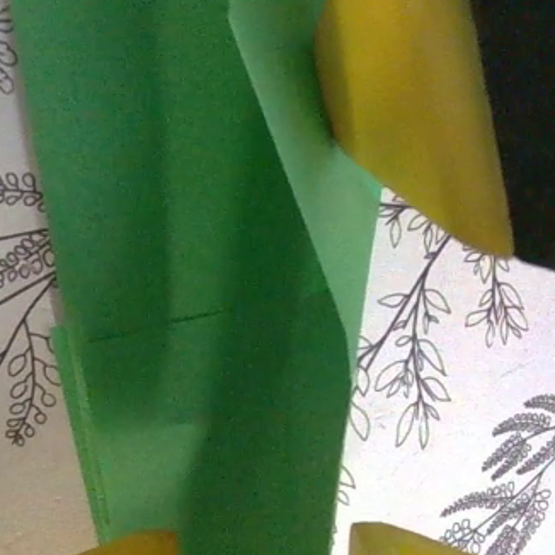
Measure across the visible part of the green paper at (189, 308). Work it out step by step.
Real size ≈ 5.0 cm
Edge pixels: (64, 326), (362, 284)
Size in the image = √((362 − 64)² + (326 − 284)²) = 301 px
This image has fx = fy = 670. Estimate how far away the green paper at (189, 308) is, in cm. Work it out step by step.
Distance = focal length × real size / size in the image = 670 × 5.0 / 301 = 11.1 cm
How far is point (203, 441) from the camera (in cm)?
10.6
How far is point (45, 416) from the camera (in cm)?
9.6
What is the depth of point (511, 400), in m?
0.131
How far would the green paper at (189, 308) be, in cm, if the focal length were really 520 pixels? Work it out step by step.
Distance = focal length × real size / size in the image = 520 × 5.0 / 301 = 8.6 cm
